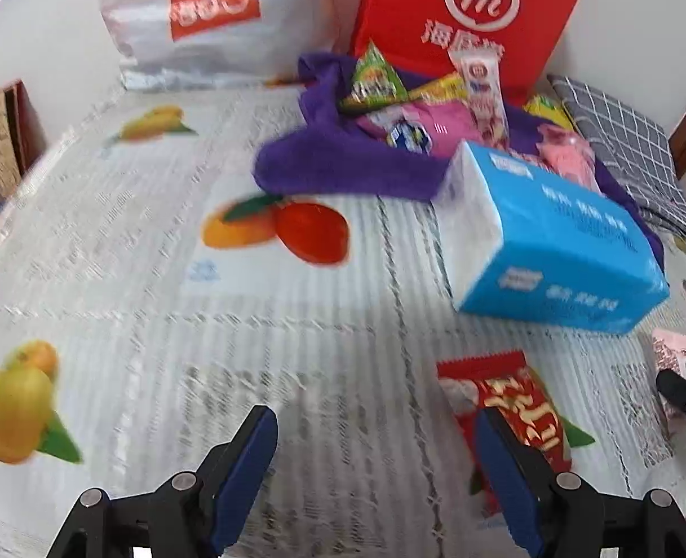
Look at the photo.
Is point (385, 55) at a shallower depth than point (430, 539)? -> No.
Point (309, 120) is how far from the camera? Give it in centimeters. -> 23
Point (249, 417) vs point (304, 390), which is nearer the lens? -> point (249, 417)
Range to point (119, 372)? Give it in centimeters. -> 12
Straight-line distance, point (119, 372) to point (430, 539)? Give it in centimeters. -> 15
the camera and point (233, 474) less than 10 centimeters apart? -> Yes.
